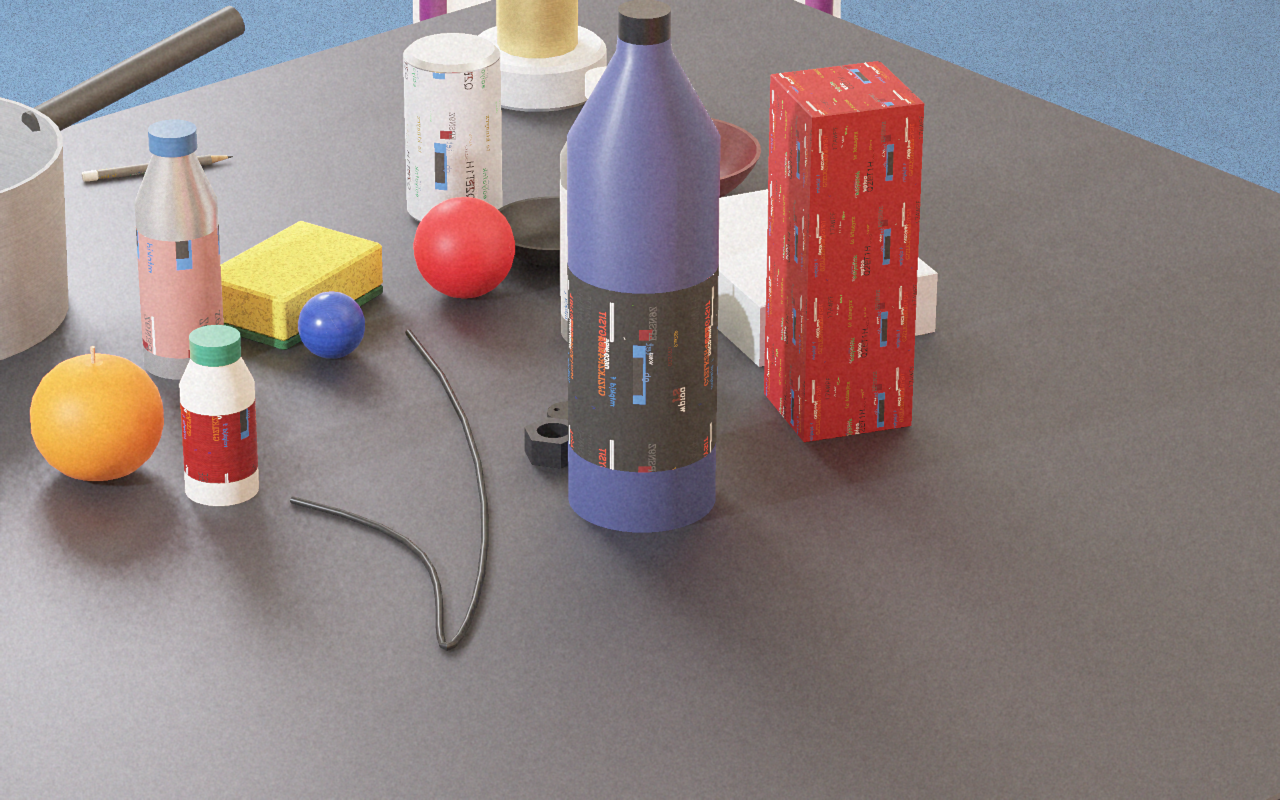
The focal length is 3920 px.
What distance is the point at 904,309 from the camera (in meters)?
2.39

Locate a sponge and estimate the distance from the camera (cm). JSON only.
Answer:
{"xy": [295, 278], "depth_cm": 253.4}

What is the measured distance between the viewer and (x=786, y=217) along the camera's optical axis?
93.70 inches

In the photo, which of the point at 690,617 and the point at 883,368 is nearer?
the point at 690,617

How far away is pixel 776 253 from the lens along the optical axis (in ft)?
7.90

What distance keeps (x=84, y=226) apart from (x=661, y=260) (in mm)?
612

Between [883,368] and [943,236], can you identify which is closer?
[883,368]

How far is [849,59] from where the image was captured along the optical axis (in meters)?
2.98

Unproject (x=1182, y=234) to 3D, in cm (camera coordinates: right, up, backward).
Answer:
(37.2, 11.3, -269.0)

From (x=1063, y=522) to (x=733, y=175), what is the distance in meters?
0.47

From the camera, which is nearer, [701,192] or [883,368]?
[701,192]

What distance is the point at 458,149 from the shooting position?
266.0cm

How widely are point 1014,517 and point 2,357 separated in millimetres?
663

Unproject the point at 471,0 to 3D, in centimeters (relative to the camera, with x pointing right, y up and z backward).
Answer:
(-16.6, 39.3, -385.5)

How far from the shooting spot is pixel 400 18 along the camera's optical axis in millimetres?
5467

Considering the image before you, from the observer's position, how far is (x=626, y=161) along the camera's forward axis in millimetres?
2202

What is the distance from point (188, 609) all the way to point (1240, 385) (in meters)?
0.70

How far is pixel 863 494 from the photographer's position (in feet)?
7.71
